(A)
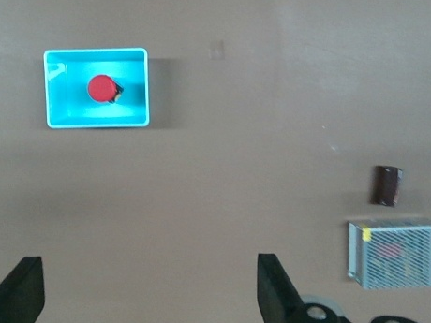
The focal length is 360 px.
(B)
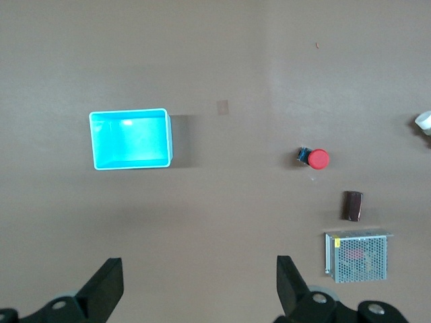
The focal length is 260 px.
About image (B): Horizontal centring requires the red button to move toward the left.
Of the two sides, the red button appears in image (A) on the left.
